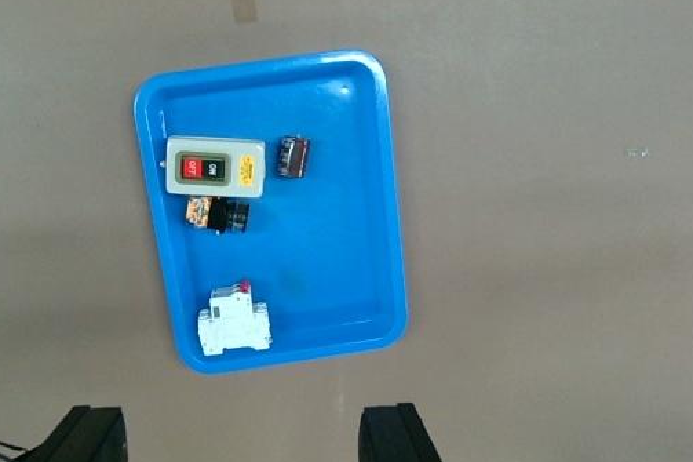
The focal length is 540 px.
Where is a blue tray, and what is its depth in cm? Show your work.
Pixel: (317, 250)
Edge pixels: (255, 63), (294, 361)
Size in the image = √((294 - 255)² + (361 - 63)²) = 301 px
Real size ≈ 32.9 cm
Distance from the camera = focal length × real size / size in the image = 540 × 32.9 / 301 = 59.0 cm
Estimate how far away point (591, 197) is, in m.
0.620
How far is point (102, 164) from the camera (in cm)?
58.1
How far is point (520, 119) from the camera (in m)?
0.597
